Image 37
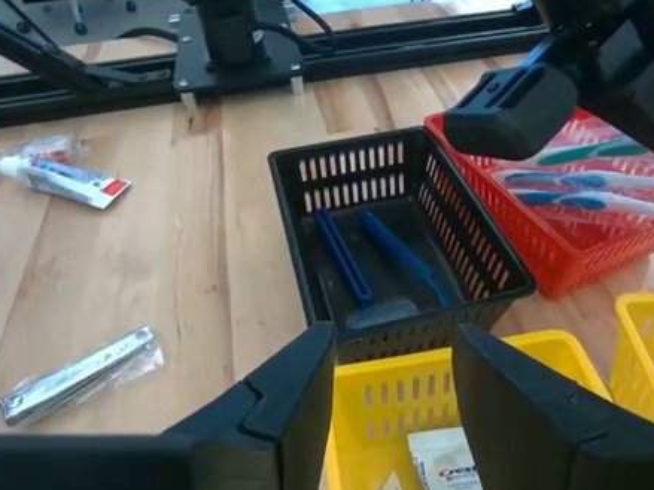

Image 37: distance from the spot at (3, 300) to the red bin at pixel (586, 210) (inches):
15
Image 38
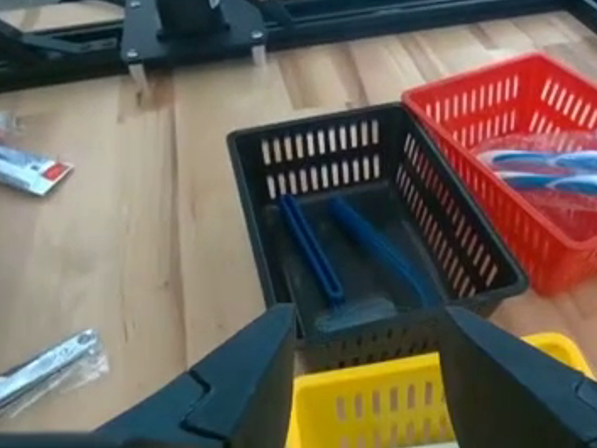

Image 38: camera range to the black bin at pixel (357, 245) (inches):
13
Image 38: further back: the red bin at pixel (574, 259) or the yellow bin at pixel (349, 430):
red bin
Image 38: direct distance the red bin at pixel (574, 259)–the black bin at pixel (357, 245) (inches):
5
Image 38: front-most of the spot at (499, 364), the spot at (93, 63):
spot at (499, 364)
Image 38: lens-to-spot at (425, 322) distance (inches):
9
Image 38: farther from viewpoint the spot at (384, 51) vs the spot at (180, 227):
spot at (384, 51)
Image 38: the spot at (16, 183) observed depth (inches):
15
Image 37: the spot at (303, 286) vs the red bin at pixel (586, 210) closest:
spot at (303, 286)
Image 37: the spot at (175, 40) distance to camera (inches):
23
